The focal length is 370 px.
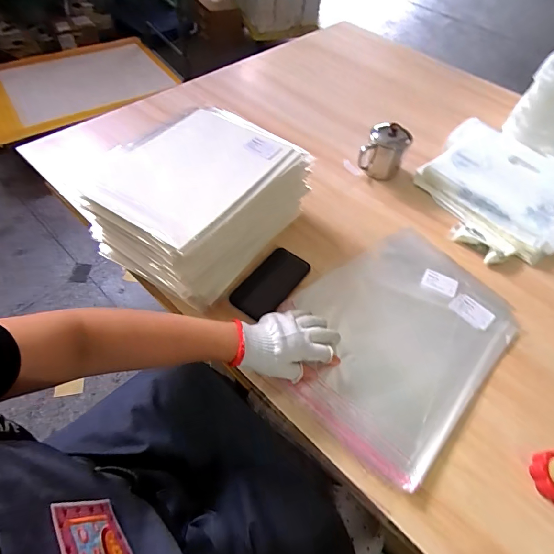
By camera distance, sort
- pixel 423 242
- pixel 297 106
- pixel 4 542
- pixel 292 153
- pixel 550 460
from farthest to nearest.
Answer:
pixel 297 106
pixel 423 242
pixel 292 153
pixel 550 460
pixel 4 542

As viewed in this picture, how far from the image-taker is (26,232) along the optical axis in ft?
5.45

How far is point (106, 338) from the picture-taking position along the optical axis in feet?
1.34

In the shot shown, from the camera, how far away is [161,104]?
0.99 metres

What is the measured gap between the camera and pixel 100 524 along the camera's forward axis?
0.980ft

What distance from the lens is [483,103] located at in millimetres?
1061

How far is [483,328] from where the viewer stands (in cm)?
61.0

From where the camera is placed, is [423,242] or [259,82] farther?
[259,82]

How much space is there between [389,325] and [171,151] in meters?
0.46

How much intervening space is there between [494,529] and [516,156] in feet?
2.33

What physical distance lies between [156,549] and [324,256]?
0.50 meters

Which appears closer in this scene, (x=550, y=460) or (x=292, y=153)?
(x=550, y=460)

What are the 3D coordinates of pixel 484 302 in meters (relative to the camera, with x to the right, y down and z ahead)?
(0.364, 0.044, 0.644)

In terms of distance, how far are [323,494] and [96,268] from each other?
139.5 centimetres

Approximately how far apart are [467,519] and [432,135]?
40.85 inches

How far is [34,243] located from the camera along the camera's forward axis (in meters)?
1.64

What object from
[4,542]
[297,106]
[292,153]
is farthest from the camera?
[297,106]

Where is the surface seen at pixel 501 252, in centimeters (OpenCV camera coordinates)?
(42.3, -4.6, 69.4)

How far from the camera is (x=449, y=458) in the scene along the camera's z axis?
1.614ft

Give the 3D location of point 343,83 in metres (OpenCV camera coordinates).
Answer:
(0.212, -0.617, 1.170)

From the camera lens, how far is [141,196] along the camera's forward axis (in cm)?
54.6

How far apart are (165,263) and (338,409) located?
320mm
